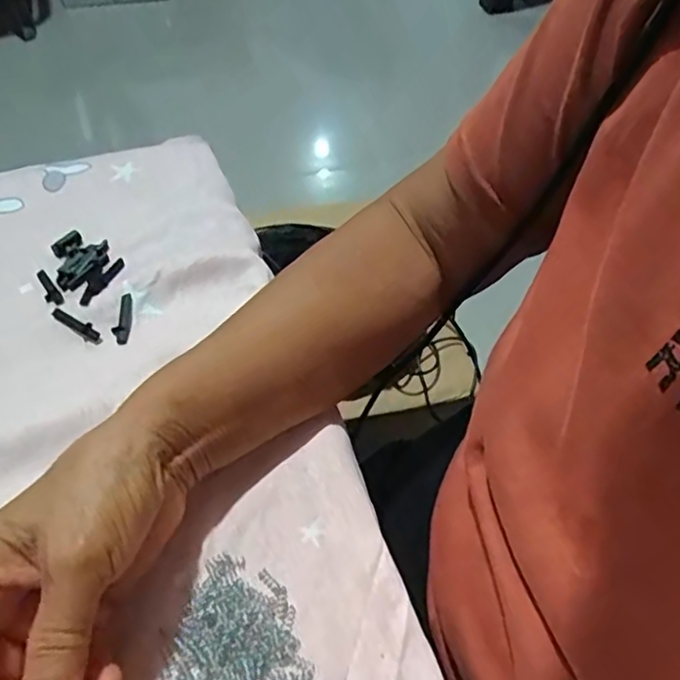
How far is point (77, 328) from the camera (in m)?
0.379
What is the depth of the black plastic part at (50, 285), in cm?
40.2
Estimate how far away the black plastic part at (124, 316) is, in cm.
38.7
